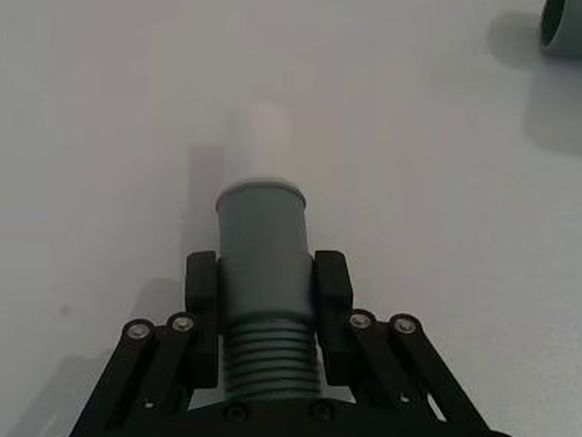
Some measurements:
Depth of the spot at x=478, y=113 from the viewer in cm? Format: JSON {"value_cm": 20.7}
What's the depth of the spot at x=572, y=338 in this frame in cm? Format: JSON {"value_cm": 17.2}
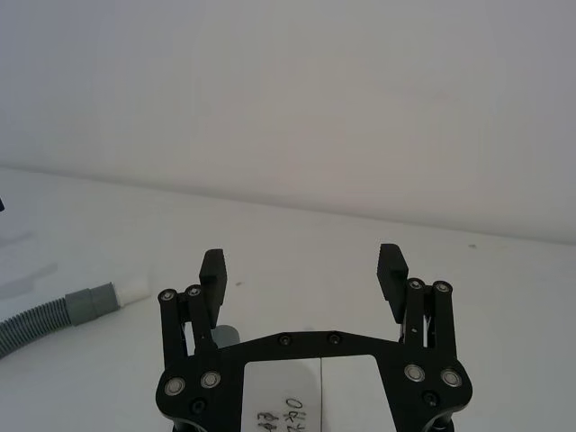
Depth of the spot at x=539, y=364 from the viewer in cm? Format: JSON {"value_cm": 29.2}
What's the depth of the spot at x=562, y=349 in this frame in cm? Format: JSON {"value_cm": 30.7}
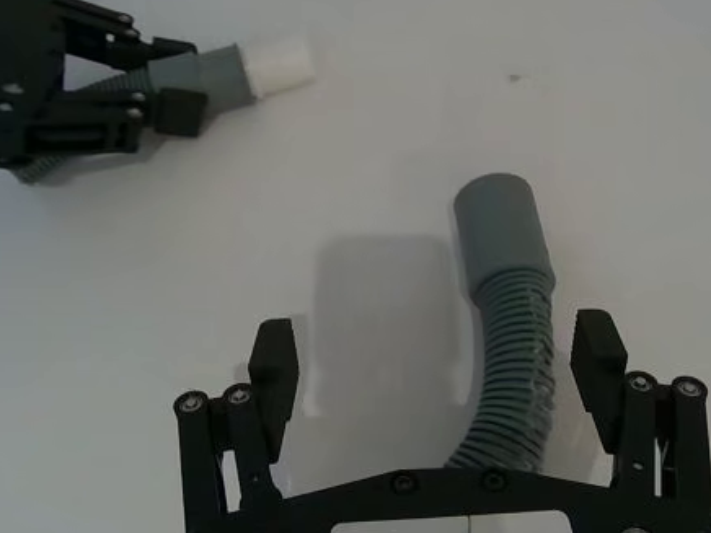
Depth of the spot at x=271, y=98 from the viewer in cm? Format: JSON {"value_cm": 27.6}
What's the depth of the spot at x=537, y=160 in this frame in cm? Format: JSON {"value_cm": 24.4}
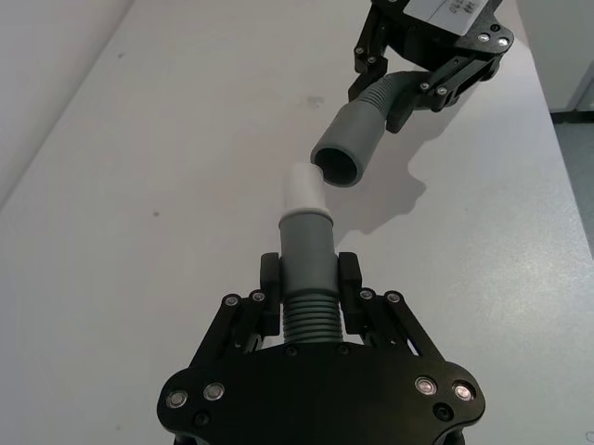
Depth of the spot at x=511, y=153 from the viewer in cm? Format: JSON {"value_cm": 33.2}
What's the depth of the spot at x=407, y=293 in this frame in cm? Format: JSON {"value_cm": 25.3}
